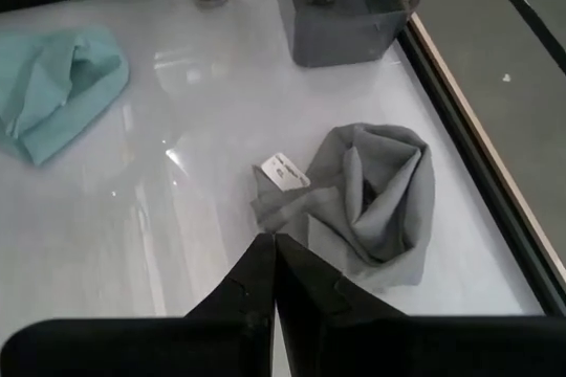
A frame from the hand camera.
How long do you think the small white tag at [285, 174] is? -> It's 1.8 inches long.
